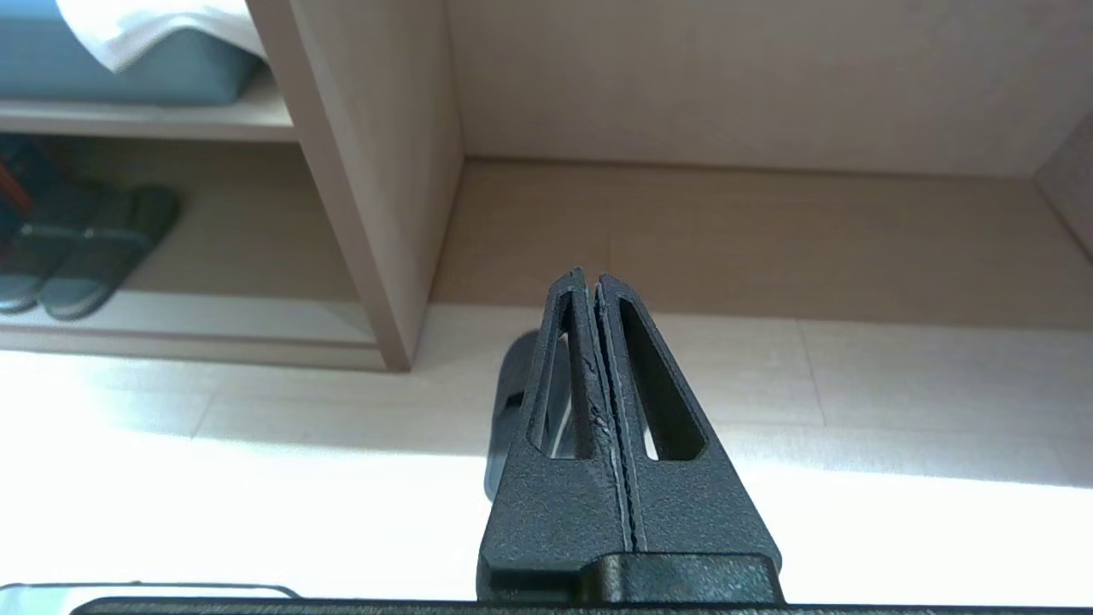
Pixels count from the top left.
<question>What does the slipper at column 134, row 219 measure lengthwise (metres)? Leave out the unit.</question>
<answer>0.267</answer>
